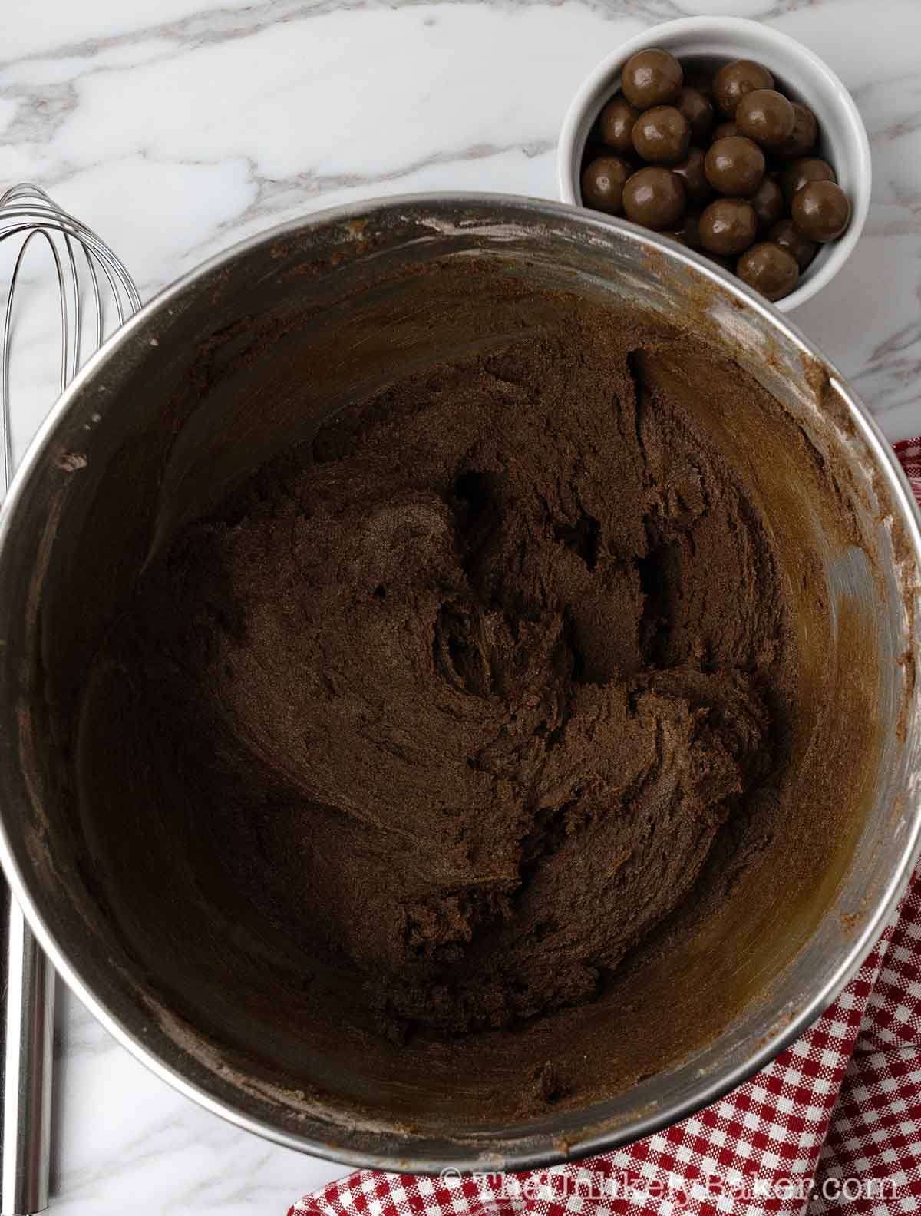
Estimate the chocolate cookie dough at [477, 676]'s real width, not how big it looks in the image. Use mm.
181mm
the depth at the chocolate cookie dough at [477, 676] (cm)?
48.0cm
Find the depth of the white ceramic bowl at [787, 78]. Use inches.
19.7in
